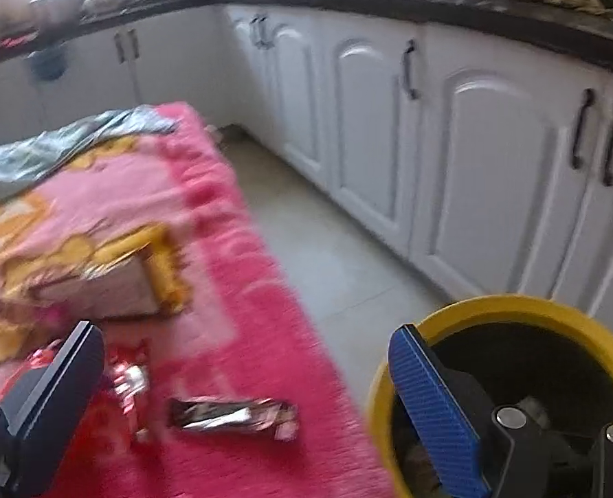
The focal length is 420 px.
The bin @ (585, 325) and the blanket @ (183, 470) differ in depth, and the closer of them is the blanket.
The camera is separated from the spot at (144, 64) by 156.3 centimeters.
Between the snack wrapper @ (234, 415) and the spot at (247, 78), the one that comes first in depth is the snack wrapper @ (234, 415).
In camera coordinates, the spot at (422, 54) has a depth of 75.0 centimeters.
